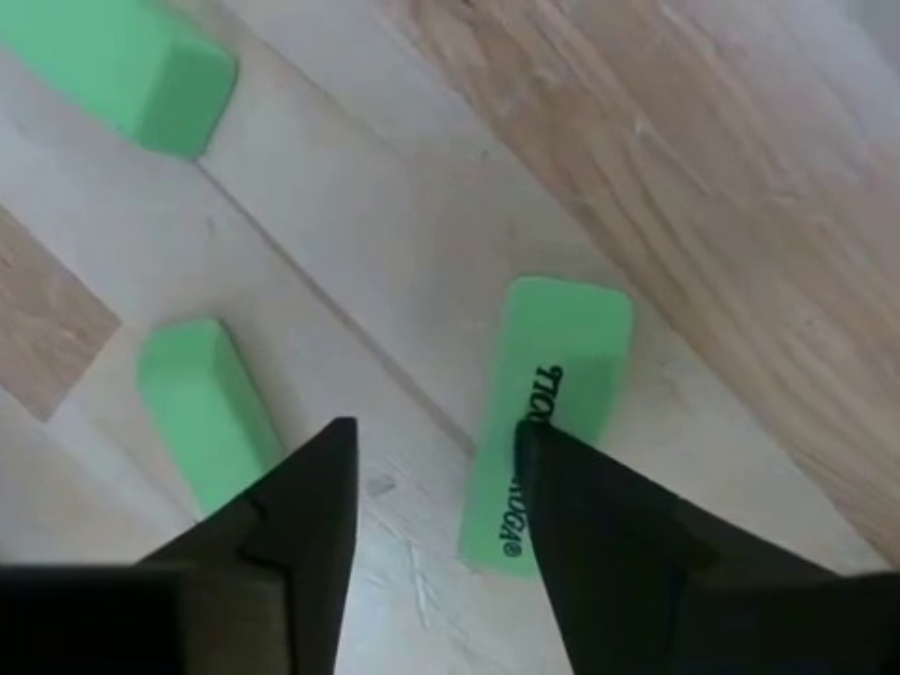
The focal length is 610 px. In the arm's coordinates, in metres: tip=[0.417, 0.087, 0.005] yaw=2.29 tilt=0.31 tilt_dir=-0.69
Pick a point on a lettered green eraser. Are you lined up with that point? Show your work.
Lettered green eraser: at (570, 344)
Where the gripper would land: (455, 408)
Offset right in the image ≈ 0.020 m
Offset up in the image ≈ 0.020 m
Image right, in the arm's axes = (cos(yaw), sin(yaw)) = (cos(2.29), sin(2.29)) = (-0.659, 0.752)
Image up, in the arm's axes = (-sin(yaw), cos(yaw)) = (-0.752, -0.659)
Move = offset right × image right + offset up × image up = 0.020 × (-0.659, 0.752) + 0.020 × (-0.752, -0.659) = (-0.028, 0.002) m
Goal = tip + move = (0.417, 0.087) + (-0.028, 0.002) = (0.389, 0.089) m
Distance to move = √((-0.028)² + 0.002²) = 0.028 m
Lined up (within 0.02 m)? 0.028 ≥ 0.02, so no
